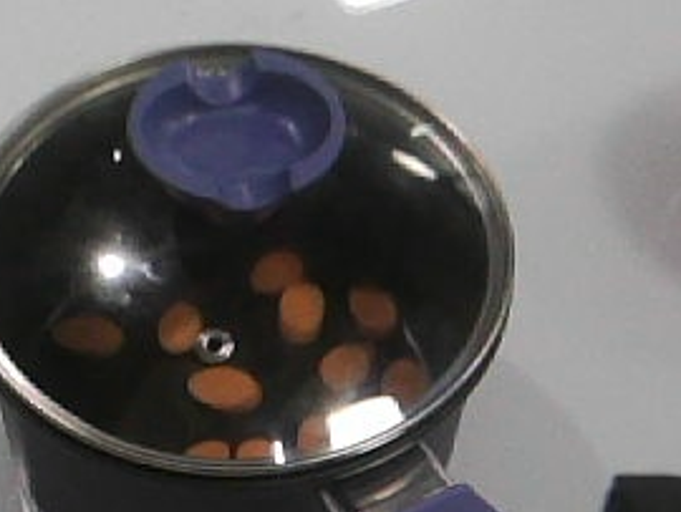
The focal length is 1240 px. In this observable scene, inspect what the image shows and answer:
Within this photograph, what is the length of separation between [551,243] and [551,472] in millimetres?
107

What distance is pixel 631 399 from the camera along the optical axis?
0.464 meters

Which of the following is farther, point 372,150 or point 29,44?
point 29,44

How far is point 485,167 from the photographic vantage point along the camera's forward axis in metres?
0.402

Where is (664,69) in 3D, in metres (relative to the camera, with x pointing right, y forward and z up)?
(0.145, 0.584, 0.084)

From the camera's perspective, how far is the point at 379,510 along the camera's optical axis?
344mm

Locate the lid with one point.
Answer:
[228, 281]

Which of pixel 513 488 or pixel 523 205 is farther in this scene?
pixel 523 205

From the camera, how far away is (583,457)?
0.447 metres

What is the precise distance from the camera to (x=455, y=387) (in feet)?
1.163

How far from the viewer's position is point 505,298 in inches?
14.66

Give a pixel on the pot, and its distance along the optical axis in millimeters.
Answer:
(180,498), 342 millimeters

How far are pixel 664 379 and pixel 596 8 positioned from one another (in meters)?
0.214

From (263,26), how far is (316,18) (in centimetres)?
2.6

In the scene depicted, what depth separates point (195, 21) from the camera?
589 mm

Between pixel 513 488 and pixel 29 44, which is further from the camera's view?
pixel 29 44

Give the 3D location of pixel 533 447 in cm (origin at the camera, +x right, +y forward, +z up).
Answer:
(6.7, 44.8, -6.7)

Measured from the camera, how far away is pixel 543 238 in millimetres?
512

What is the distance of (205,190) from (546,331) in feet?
0.632
